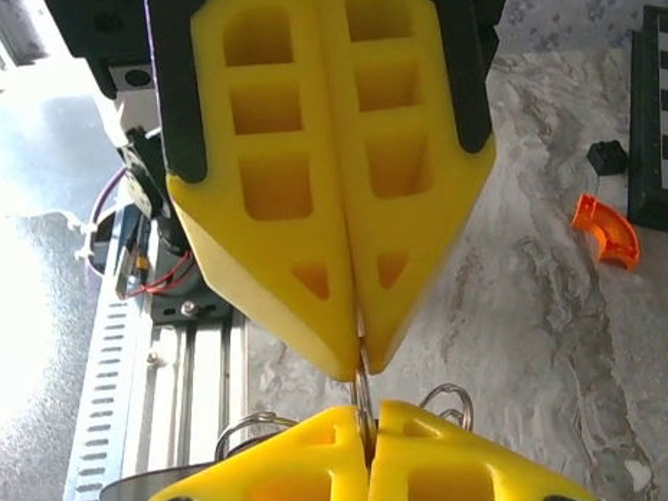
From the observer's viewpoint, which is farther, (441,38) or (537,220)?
(537,220)

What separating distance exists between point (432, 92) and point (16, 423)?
479mm

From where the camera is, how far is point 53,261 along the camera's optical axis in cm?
54.2

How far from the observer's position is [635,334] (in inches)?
18.97

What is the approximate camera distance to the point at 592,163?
598 mm

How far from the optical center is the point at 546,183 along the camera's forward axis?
586 mm

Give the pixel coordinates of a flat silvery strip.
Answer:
(137, 493)

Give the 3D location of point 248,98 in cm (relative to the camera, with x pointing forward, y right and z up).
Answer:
(8.7, -1.3, 2.4)

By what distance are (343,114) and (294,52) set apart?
12 mm

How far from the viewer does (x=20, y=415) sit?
0.46m

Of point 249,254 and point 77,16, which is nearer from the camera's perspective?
point 249,254

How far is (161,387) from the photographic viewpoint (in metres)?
0.47

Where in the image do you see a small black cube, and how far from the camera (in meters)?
[605, 154], 0.585 meters

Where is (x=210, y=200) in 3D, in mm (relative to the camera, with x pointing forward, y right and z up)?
(83, -18, 7)

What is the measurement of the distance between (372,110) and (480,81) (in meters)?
0.02

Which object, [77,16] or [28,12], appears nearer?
[77,16]

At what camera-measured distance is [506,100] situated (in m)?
0.67

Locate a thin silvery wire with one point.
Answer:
[362,383]

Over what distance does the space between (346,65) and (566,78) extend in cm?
69.6

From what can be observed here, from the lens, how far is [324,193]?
3.33 inches
